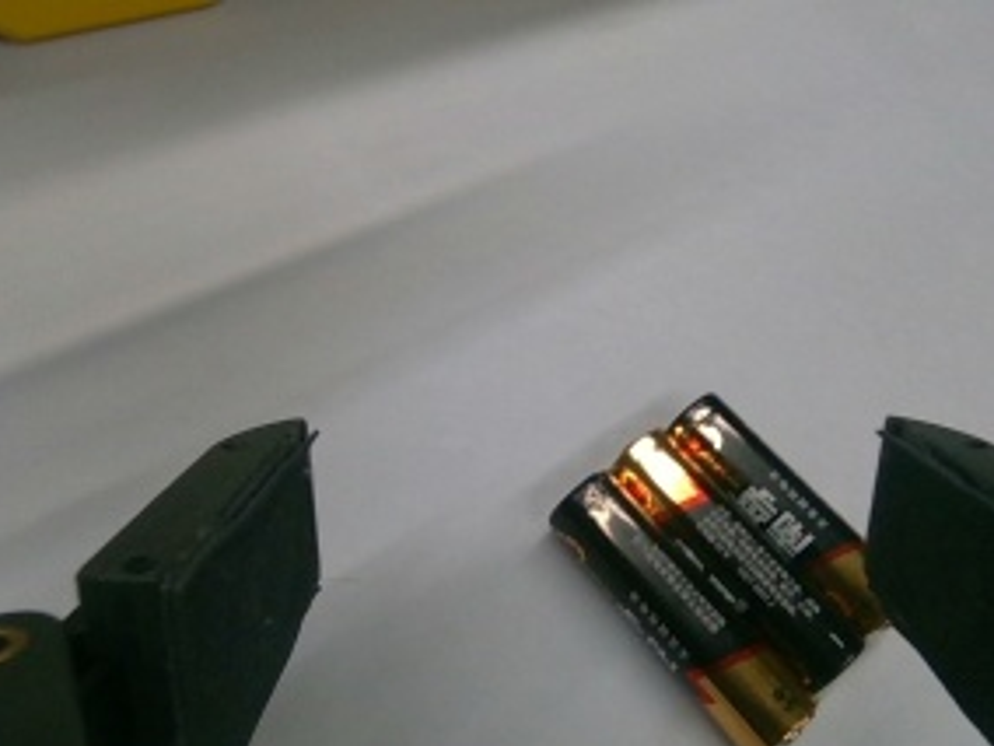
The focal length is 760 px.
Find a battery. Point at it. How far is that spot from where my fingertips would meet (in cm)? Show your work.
Where the fingertips would meet: at (579, 471), depth ≈ 11.4 cm
Battery: at (806, 534), depth ≈ 13.2 cm
Ahead = object depth - fingertip depth = 13.2 - 11.4 = 1.8 cm
Right of the fingertips ≈ 4.1 cm
Down from the fingertips ≈ 1.2 cm
Distance = √(ahead² + right² + down²) = √(1.8² + 4.1² + 1.2²) = 4.6 cm
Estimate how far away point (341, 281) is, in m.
0.159
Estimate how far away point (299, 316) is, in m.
0.152
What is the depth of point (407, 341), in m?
0.154
